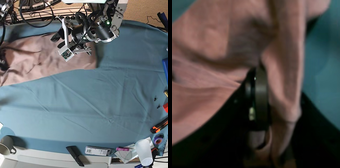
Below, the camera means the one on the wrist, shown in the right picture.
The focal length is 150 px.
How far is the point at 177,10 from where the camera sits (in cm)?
17.0

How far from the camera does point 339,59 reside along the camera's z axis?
92 mm

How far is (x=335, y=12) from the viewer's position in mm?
90

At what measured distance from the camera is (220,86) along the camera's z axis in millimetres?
125

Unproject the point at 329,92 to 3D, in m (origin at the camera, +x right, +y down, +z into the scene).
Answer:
(0.051, 0.006, 0.097)

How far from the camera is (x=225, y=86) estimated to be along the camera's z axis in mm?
123

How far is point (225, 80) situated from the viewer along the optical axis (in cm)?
12.3

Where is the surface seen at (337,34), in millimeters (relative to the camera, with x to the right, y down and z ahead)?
(54, -32, 91)

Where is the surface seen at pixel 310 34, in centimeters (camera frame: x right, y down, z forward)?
(3.9, -3.5, 10.0)

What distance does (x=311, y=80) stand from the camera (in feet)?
0.34

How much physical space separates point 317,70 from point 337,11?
0.04m

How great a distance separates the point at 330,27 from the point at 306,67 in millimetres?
30

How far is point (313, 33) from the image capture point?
0.324 ft

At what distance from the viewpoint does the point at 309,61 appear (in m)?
0.10

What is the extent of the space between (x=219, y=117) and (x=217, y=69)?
0.06m
